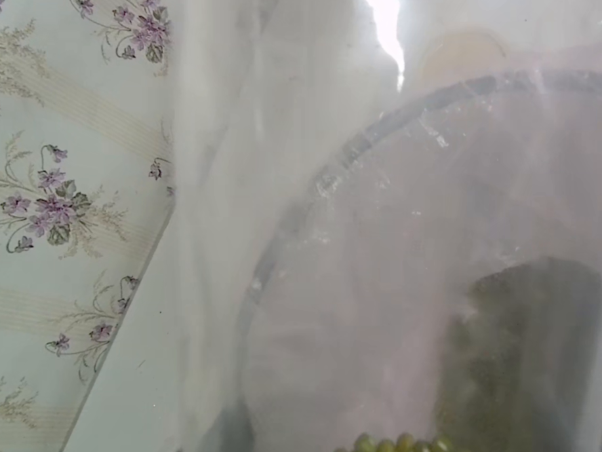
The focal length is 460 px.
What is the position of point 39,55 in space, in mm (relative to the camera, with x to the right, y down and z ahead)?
(-272, -174, 538)

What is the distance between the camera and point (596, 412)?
29.4 cm

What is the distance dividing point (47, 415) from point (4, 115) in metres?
0.324

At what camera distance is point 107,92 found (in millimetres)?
596

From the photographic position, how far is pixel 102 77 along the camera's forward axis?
0.587 meters

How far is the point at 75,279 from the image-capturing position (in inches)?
24.29

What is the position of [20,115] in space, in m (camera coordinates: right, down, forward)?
(-0.285, -0.113, 0.539)

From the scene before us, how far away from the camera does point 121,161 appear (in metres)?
0.626

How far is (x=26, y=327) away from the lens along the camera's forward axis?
0.591 metres

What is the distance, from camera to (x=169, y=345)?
586mm

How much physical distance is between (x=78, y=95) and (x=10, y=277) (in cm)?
19.6

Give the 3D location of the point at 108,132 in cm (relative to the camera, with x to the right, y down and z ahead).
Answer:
(-22.6, -11.0, 60.6)

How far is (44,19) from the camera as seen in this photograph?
1.743ft

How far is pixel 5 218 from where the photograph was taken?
1.810ft
